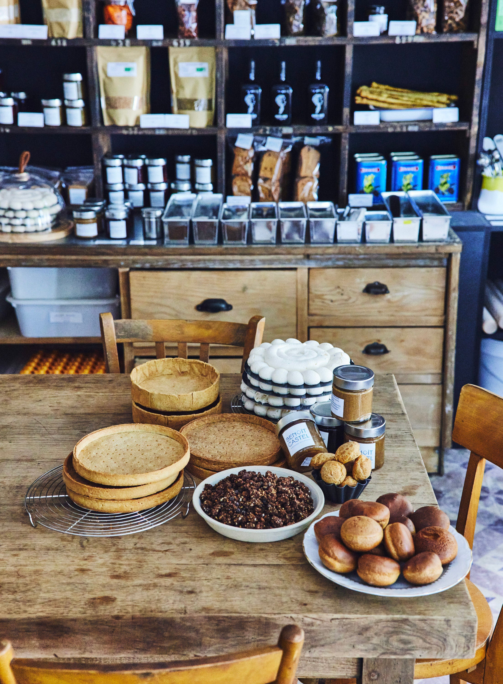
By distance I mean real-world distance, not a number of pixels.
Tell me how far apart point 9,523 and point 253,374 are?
0.61 m

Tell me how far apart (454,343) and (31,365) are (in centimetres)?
175

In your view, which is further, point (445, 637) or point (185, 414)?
point (185, 414)

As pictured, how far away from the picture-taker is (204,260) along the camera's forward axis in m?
2.61

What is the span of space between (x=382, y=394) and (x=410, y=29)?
1639mm

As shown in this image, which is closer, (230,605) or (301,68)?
(230,605)

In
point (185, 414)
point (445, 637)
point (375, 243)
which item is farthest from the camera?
point (375, 243)

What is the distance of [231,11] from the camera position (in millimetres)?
2717

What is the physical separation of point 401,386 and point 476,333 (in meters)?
0.41

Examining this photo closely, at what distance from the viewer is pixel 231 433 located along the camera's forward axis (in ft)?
4.90

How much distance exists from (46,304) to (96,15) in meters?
1.17

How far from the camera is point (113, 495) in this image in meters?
1.23

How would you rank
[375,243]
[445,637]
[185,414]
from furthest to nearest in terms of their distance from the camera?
[375,243], [185,414], [445,637]

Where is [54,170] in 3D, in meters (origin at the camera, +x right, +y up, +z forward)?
(-0.86, 0.75, 3.04)

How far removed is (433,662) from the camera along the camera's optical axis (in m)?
1.32

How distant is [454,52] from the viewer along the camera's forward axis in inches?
116

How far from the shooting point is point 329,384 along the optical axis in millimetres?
1561

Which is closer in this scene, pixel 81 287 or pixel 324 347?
pixel 324 347

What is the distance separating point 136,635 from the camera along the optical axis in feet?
3.35

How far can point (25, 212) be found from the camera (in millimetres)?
2664

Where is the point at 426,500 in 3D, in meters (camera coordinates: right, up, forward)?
(0.32, -0.29, 1.29)

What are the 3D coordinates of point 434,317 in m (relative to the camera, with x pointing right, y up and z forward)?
(0.70, 0.10, 2.66)

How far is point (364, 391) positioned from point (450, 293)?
139cm
